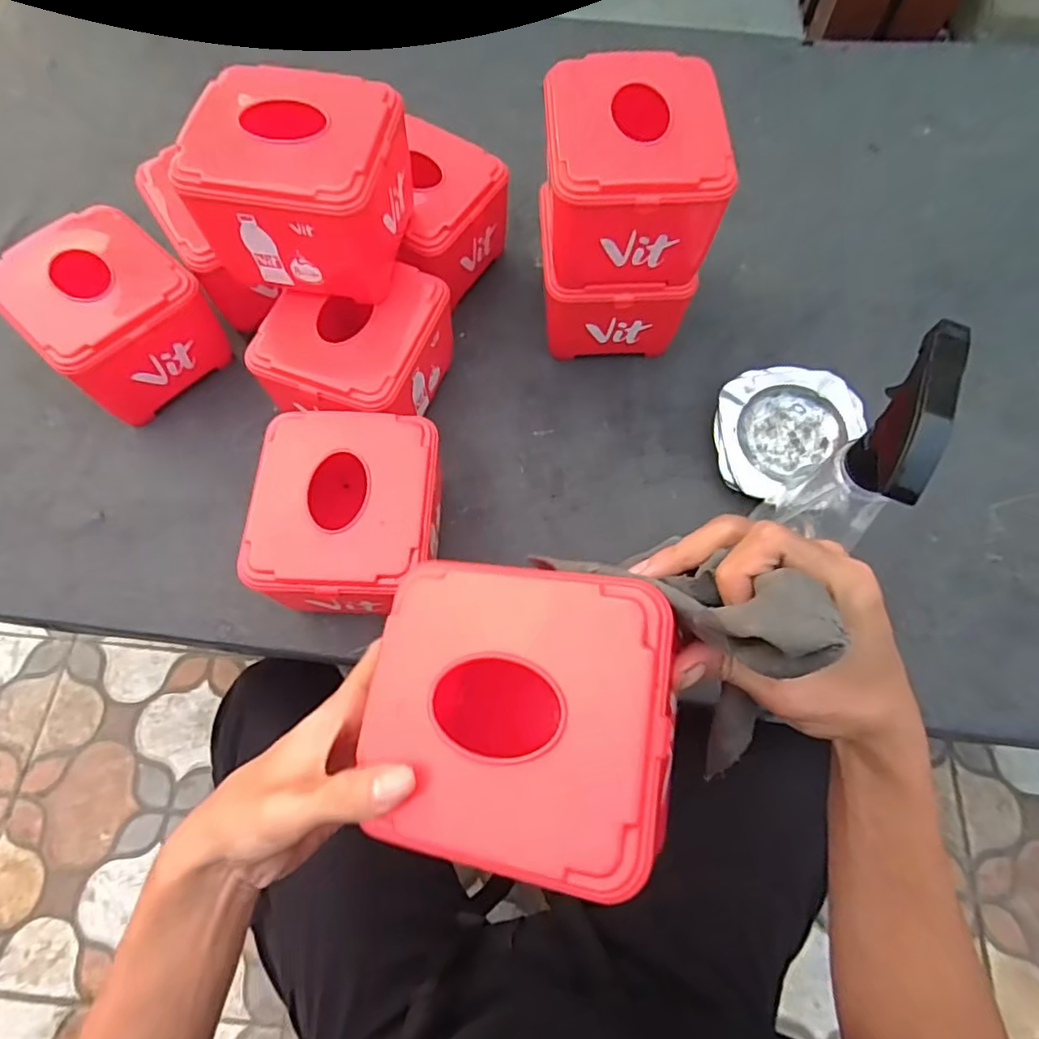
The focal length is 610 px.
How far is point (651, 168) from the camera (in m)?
0.383
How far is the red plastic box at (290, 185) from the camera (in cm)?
41.7
